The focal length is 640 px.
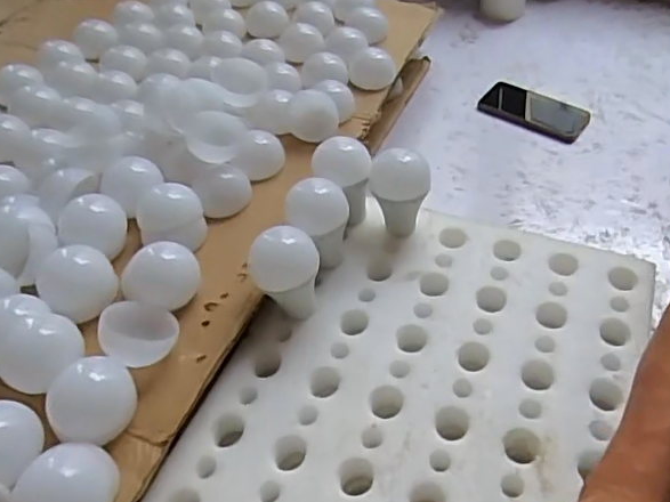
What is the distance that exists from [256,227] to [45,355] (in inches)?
9.58

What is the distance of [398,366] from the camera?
613 mm

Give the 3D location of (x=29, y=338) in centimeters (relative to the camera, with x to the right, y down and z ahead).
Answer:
(-25.7, 7.2, 58.4)

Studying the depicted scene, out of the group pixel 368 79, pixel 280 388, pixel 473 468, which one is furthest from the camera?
pixel 368 79

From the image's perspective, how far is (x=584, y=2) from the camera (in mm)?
1218

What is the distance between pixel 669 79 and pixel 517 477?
0.801 meters

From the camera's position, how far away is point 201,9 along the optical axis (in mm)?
1030

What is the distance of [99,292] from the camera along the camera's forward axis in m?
0.644

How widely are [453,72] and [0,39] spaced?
0.749 meters

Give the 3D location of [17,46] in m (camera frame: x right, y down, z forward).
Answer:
(-0.512, -0.336, 1.071)

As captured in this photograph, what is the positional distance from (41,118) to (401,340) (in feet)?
1.836

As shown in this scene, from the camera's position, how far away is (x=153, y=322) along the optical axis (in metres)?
0.625

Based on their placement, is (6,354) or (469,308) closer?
(6,354)

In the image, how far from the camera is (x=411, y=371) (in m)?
0.609

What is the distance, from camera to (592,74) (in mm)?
1034

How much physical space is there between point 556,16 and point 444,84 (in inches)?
13.05

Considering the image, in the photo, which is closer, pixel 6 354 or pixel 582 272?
pixel 6 354

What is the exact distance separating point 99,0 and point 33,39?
0.127 meters

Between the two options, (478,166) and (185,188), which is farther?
(478,166)

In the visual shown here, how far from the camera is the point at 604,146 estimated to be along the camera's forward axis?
0.919m

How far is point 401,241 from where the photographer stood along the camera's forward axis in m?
0.716

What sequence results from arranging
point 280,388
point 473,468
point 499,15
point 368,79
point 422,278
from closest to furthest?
point 473,468, point 280,388, point 422,278, point 368,79, point 499,15

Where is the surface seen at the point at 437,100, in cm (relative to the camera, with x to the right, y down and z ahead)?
(16.8, -24.5, 101.5)
